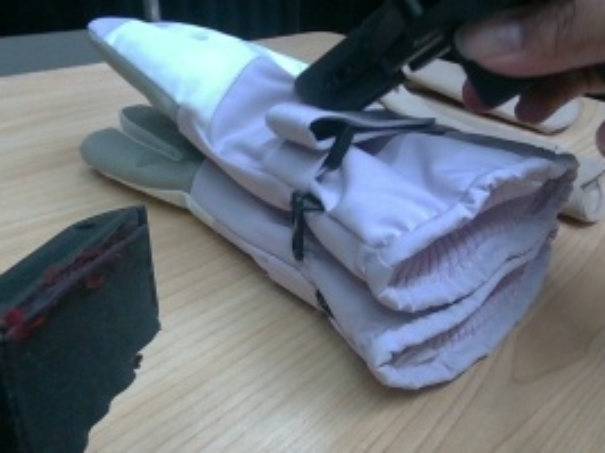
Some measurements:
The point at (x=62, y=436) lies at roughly 6.8 cm from the camera.
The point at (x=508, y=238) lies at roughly 16.9 cm from the camera.
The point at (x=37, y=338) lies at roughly 6.3 cm from the camera.
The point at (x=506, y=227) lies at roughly 16.7 cm from the camera.
